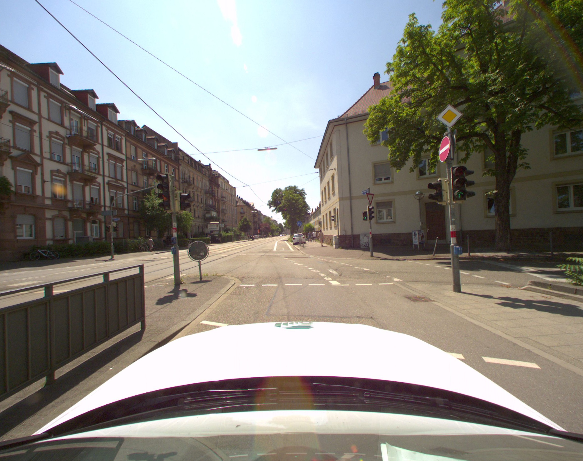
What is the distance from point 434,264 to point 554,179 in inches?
418

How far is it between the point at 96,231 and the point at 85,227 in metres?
1.84

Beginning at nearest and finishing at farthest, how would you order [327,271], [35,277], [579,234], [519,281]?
[519,281] < [327,271] < [35,277] < [579,234]

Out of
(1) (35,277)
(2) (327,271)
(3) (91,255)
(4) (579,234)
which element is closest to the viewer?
(2) (327,271)

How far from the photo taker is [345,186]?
19218mm

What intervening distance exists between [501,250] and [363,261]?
282 inches

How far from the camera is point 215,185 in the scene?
69272 mm

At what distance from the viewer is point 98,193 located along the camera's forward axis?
89.4 ft

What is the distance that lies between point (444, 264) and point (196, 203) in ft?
176

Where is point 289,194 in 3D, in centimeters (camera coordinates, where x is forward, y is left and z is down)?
(4942, 36, -746)

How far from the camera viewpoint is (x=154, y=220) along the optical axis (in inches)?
1249

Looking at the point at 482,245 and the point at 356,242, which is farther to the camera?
the point at 356,242

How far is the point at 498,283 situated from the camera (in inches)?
255

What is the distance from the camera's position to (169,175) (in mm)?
7208

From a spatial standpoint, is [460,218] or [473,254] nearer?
[473,254]

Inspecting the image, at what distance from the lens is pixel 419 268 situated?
29.9 ft

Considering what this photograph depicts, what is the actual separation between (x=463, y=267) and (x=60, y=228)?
3193 cm

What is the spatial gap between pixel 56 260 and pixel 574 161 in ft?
117

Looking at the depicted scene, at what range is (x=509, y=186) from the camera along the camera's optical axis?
14.7 metres

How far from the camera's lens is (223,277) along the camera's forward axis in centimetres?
811

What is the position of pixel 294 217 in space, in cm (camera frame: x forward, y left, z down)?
(4896, -69, -255)

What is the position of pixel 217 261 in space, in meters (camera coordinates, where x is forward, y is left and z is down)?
(14.04, 4.37, 1.81)

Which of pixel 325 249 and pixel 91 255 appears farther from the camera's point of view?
pixel 91 255
